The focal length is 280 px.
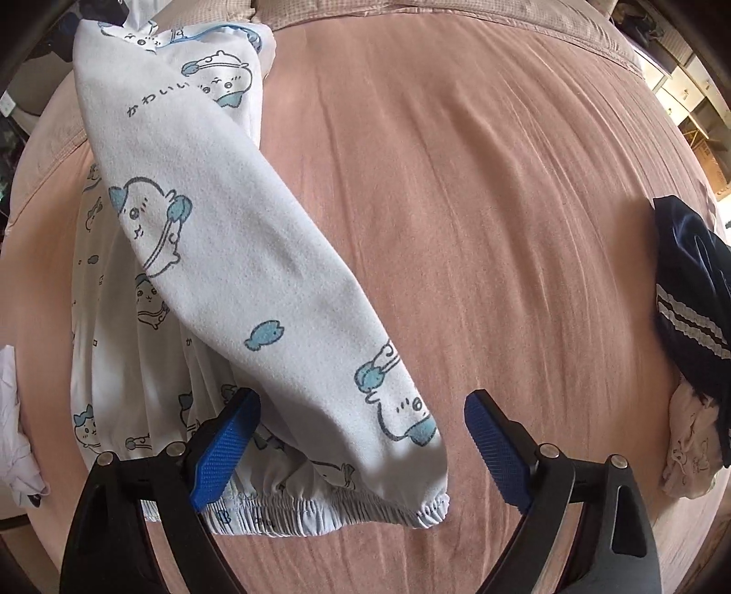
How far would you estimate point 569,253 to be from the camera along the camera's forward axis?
0.17 meters

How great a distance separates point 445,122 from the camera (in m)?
0.19

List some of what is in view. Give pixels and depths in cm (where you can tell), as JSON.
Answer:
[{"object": "pink bed sheet", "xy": [480, 206], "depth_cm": 17.6}, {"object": "elastic waistband", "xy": [320, 512]}, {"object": "pale garment", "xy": [690, 448]}]

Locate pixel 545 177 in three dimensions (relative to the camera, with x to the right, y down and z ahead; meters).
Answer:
(0.148, -0.107, 0.174)

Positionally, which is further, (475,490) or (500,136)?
(500,136)

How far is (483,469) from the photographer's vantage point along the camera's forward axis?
146 millimetres

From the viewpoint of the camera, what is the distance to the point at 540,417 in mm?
153

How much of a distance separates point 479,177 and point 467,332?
0.376 ft

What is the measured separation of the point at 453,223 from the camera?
17.6 centimetres

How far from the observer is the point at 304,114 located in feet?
0.64

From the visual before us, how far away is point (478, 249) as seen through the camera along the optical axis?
0.566ft

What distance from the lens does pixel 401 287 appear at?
0.563 ft

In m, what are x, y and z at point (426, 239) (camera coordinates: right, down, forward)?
(0.042, -0.046, 0.176)

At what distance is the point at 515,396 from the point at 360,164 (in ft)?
0.64

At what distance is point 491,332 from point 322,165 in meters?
0.17

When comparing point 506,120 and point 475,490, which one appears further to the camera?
point 506,120

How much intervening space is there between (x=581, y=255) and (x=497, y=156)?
0.334 ft
